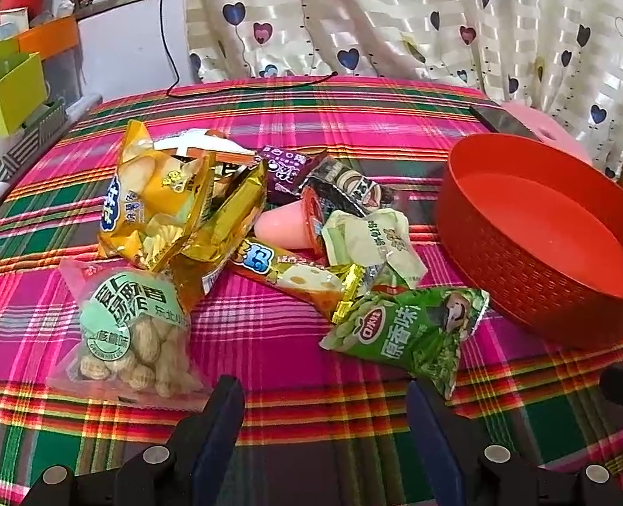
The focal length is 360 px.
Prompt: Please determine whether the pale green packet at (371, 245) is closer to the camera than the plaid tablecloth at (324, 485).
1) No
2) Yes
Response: 1

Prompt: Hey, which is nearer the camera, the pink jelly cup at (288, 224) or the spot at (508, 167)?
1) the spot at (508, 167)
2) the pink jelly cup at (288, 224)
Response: 2

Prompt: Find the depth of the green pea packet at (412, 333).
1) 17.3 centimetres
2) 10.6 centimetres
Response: 1

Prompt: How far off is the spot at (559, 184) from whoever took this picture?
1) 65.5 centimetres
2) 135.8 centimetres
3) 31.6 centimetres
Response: 3

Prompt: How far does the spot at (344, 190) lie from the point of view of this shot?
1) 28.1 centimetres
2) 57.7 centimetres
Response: 1

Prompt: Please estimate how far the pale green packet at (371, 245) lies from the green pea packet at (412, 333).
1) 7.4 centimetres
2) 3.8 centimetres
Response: 1

